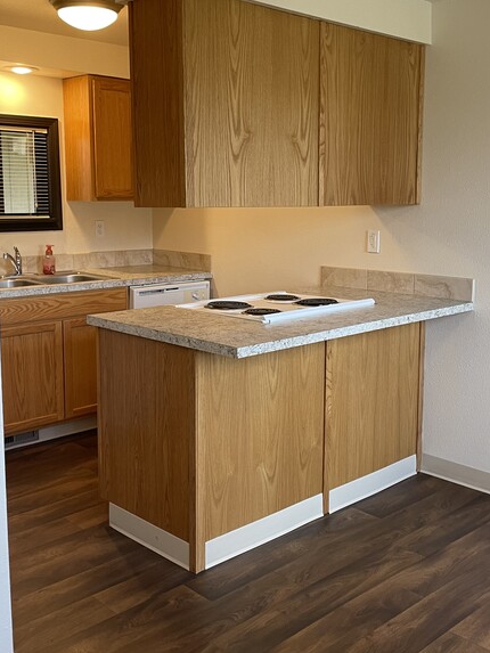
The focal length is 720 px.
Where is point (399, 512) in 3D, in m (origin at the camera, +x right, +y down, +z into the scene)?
(0.71, 0.85, 3.35)

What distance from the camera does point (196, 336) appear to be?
2613mm

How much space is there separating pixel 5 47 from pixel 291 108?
2.00 metres

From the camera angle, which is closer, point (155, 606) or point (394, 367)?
point (155, 606)

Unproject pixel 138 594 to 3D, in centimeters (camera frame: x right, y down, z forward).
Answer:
(-39, 97, 265)

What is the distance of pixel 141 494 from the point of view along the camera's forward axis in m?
2.98

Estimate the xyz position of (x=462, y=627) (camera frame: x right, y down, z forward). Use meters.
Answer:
(0.73, 1.01, 2.47)

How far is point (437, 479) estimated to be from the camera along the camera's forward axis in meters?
3.74

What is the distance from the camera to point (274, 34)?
9.32 feet

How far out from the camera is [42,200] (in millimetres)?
4685

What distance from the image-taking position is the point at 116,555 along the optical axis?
294cm

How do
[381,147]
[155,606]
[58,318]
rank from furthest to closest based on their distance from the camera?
1. [58,318]
2. [381,147]
3. [155,606]

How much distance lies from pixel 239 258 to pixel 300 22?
1.83 metres

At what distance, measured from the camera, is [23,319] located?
12.9 ft

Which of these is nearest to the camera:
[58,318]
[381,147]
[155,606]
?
[155,606]

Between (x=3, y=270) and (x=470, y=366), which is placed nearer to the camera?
(x=470, y=366)

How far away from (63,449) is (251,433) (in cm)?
170

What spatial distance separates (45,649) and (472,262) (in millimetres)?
2496

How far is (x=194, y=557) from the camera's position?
9.10 feet

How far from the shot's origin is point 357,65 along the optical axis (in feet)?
10.7

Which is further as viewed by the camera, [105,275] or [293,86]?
[105,275]

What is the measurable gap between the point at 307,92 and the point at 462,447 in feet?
6.28

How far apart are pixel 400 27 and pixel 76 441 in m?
2.90
